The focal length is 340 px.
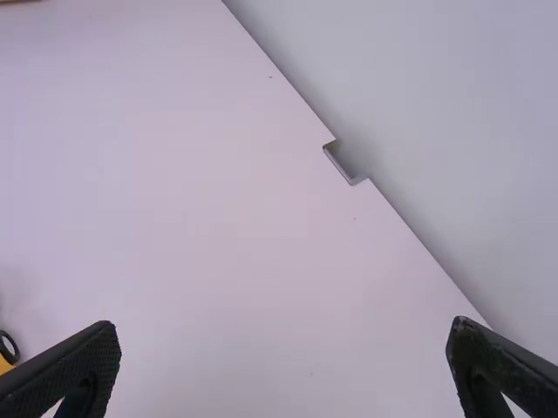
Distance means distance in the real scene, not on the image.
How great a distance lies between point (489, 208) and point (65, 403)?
1.271 ft

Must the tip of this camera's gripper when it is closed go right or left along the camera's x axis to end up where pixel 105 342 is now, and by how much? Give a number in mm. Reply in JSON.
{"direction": "left", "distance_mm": 46}

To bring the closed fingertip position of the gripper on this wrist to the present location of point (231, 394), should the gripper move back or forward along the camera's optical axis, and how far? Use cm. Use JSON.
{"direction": "forward", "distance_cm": 18.7}

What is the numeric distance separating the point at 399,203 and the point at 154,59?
14.07 inches

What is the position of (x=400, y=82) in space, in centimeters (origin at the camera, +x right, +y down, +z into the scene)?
(13.1, -14.3, 37.1)

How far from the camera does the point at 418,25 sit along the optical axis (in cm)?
33.1

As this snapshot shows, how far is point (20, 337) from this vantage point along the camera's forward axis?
0.847ft

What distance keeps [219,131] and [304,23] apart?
7.34 inches

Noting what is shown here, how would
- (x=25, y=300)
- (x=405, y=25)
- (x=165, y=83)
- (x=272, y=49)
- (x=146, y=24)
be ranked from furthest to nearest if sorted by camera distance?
(x=272, y=49), (x=146, y=24), (x=165, y=83), (x=405, y=25), (x=25, y=300)

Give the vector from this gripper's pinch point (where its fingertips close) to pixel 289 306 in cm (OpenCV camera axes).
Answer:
(0.9, 5.5, 23.5)

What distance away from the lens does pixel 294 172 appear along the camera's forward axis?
1.326 feet

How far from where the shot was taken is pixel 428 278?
15.51 inches

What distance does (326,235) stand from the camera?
378 millimetres

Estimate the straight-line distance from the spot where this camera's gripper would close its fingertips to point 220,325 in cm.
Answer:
22.5

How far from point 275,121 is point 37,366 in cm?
39.5

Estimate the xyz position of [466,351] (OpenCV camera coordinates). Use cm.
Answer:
(4.7, 3.5, 8.6)

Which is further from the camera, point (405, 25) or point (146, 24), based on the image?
point (146, 24)

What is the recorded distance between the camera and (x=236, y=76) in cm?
44.8

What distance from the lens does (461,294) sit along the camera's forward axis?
1.307 ft

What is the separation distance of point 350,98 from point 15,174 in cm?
37.0

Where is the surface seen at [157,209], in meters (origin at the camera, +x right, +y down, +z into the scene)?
(-0.120, -0.004, 0.335)

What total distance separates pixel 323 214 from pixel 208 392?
21.3cm

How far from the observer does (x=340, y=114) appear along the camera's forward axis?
457 millimetres

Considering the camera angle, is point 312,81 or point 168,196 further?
point 312,81

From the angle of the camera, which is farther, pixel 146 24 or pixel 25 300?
pixel 146 24

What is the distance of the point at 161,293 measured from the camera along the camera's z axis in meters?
0.30

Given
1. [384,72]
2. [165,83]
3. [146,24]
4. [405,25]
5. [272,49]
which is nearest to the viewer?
[405,25]
